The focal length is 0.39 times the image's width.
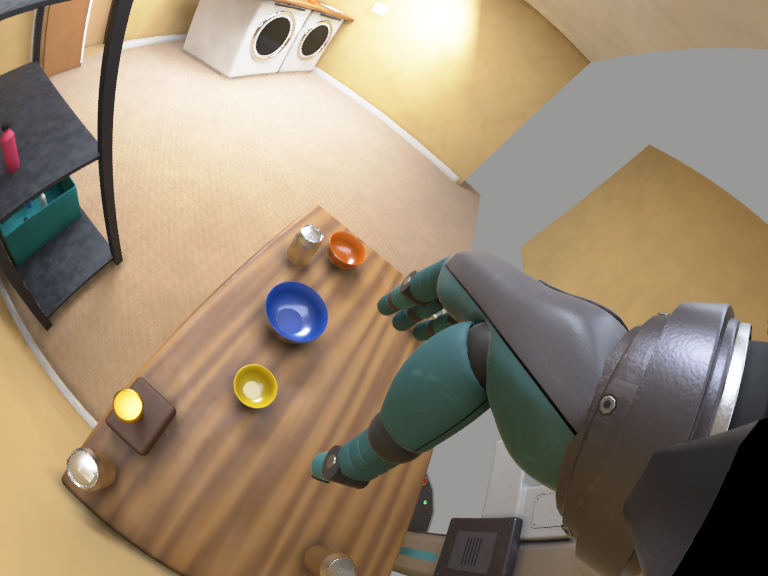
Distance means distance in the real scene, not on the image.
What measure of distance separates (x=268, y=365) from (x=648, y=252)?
313.2 centimetres

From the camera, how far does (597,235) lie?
287.7cm

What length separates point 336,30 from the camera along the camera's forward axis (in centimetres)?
310.6

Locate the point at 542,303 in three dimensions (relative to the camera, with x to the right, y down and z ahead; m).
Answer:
(0.040, 0.004, 0.068)

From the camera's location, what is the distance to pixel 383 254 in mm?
2275

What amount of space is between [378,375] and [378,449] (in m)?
0.573

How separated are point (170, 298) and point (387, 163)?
2.685 metres

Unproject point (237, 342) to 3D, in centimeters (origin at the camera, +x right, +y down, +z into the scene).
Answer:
(-27.2, 10.1, 50.2)

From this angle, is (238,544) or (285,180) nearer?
(238,544)

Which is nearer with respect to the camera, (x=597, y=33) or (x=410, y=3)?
(x=597, y=33)

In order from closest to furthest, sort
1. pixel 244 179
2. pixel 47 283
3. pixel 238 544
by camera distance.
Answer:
pixel 238 544
pixel 47 283
pixel 244 179

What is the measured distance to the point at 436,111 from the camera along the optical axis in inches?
140.44

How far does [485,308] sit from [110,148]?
47.14 inches

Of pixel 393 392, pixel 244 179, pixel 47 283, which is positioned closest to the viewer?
pixel 393 392

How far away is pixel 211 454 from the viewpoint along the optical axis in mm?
372

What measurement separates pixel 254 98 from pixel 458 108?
2.586 meters

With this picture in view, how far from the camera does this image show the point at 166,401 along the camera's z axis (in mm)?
341

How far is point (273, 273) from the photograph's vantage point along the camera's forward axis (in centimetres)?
62.6

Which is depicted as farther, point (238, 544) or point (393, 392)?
point (238, 544)

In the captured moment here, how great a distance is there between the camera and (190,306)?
4.045 ft

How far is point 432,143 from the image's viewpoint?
3881 mm

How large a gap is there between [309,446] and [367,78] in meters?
4.481

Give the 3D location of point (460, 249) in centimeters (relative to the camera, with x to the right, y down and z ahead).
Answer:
(80.9, -40.7, 307.2)
